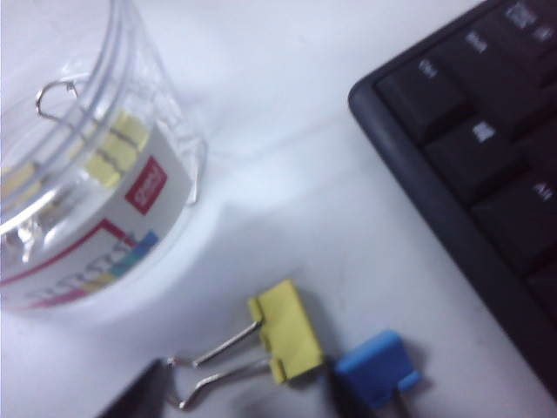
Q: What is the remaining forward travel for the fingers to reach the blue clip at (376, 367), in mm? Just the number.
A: 9
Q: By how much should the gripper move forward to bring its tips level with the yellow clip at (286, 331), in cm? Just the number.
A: 1.5
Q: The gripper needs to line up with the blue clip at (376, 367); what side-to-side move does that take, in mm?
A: right by 34
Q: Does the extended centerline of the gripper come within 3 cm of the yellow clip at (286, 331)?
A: yes
